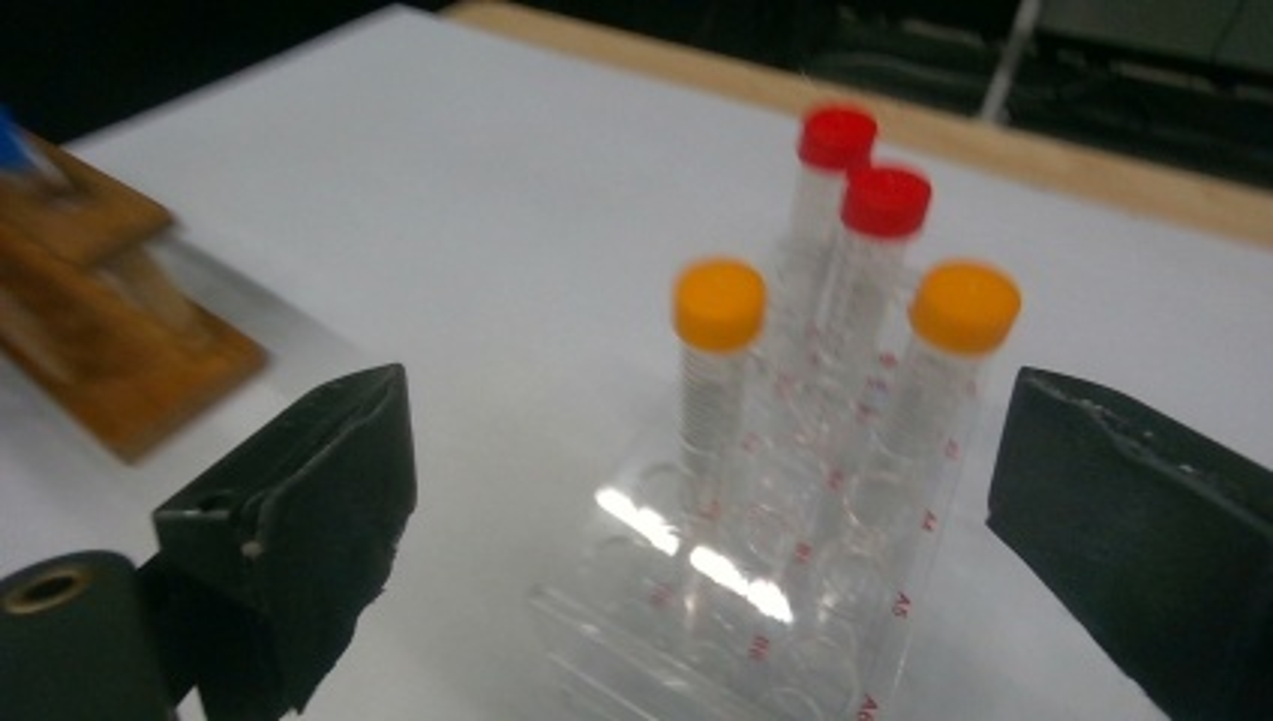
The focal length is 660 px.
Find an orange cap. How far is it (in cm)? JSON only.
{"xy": [719, 316], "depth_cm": 14.0}
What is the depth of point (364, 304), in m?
0.325
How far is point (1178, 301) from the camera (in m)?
0.308
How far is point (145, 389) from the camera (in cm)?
27.2
